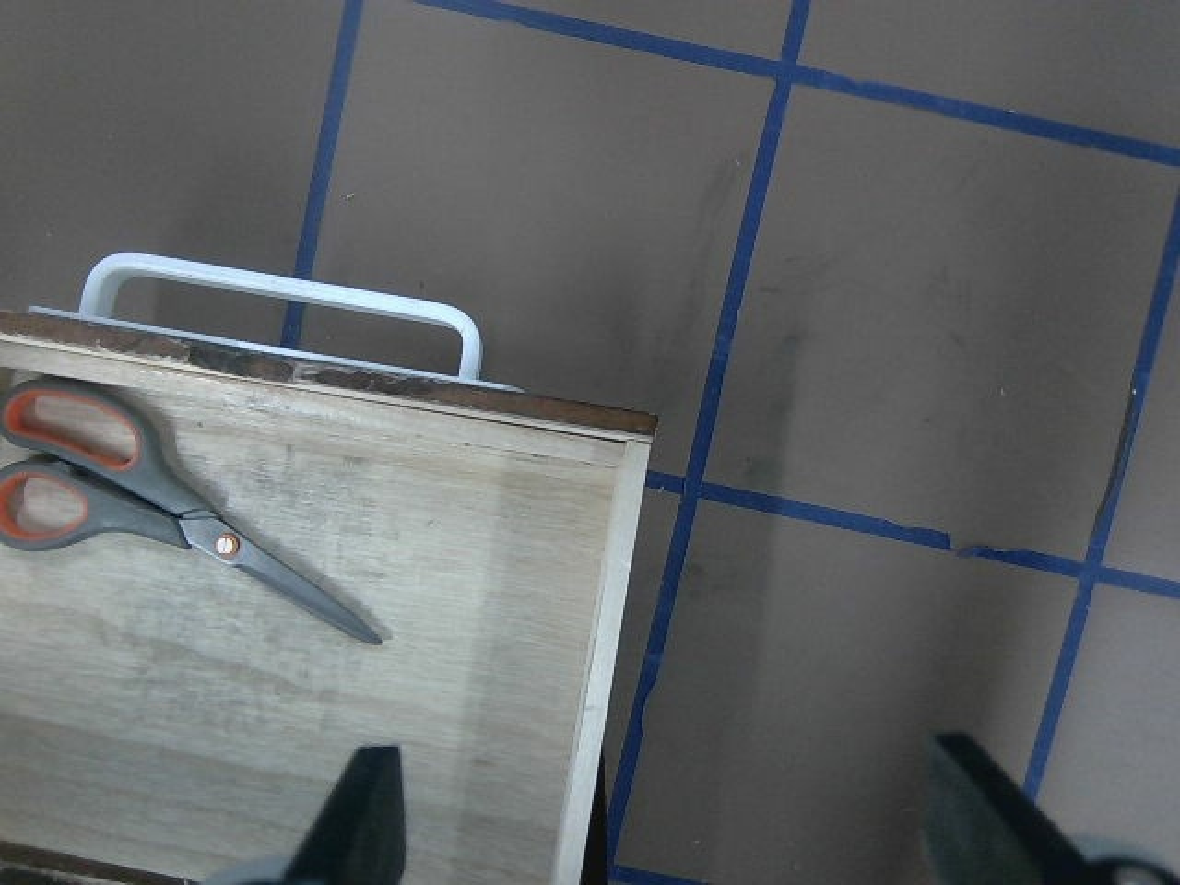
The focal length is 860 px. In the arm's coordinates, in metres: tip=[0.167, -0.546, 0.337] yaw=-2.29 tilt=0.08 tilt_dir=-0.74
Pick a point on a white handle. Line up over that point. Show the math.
White handle: at (117, 268)
Where the gripper would land: (628, 579)
Offset right in the picture ~ -0.207 m
Offset up in the picture ~ 0.131 m
Picture right, in the arm's axes = (cos(yaw), sin(yaw)) = (cos(-2.29), sin(-2.29)) = (-0.659, -0.752)
Picture up, in the arm's axes = (-sin(yaw), cos(yaw)) = (0.752, -0.659)
Move = offset right * picture right + offset up * picture up = -0.207 * (-0.659, -0.752) + 0.131 * (0.752, -0.659) = (0.235, 0.069) m
Goal = tip + move = (0.167, -0.546) + (0.235, 0.069) = (0.402, -0.477) m
Distance to move = sqrt(0.235**2 + 0.069**2) = 0.245 m
Already lined up (within 0.02 m)? 0.245 >= 0.02, so no
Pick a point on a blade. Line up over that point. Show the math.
Blade: at (207, 533)
Where the gripper would land: (628, 579)
Offset right in the picture ~ -0.184 m
Offset up in the picture ~ 0.018 m
Picture right, in the arm's axes = (cos(yaw), sin(yaw)) = (cos(-2.29), sin(-2.29)) = (-0.659, -0.752)
Picture up, in the arm's axes = (-sin(yaw), cos(yaw)) = (0.752, -0.659)
Move = offset right * picture right + offset up * picture up = -0.184 * (-0.659, -0.752) + 0.018 * (0.752, -0.659) = (0.135, 0.127) m
Goal = tip + move = (0.167, -0.546) + (0.135, 0.127) = (0.302, -0.419) m
Distance to move = sqrt(0.135**2 + 0.127**2) = 0.185 m
Already lined up (within 0.02 m)? 0.185 >= 0.02, so no
